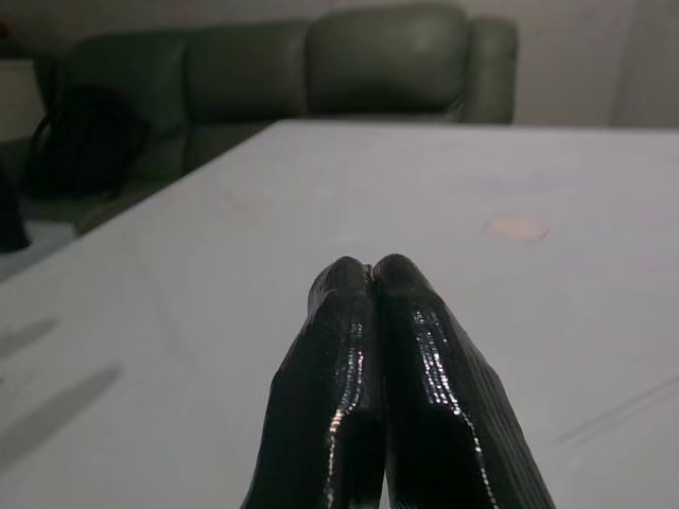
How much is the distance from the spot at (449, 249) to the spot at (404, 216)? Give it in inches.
Around 3 in.
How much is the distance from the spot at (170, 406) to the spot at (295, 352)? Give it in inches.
Around 7 in.
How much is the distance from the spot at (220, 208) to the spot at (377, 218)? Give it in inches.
Around 6 in.
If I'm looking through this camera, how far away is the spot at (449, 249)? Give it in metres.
The spot at (449, 249) sits about 0.34 m away.
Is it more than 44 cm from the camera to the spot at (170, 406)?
no
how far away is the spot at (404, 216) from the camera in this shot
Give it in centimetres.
Approximately 41 cm.
